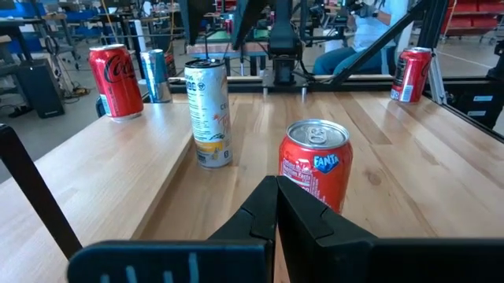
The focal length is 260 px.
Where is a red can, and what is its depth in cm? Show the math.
Pixel: (316, 146)
Opposite edges: (279, 155), (349, 170)
Size in pixels = sqrt((349 - 279)**2 + (170 - 155)**2) = 72 px
Physical size ~ 6.1 cm
Distance from the camera = focal length * physical size / size in pixels = 260 * 6.1 / 72 = 22.0 cm
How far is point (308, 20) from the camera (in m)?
1.92
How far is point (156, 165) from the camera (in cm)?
32.9
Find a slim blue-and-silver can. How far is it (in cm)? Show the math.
Pixel: (153, 57)
Opposite edges: (145, 78), (167, 74)
Size in pixels = sqrt((167 - 145)**2 + (78 - 74)**2) = 22 px
Physical size ~ 5.1 cm
Distance from the camera = focal length * physical size / size in pixels = 260 * 5.1 / 22 = 60.3 cm
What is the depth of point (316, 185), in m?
0.21
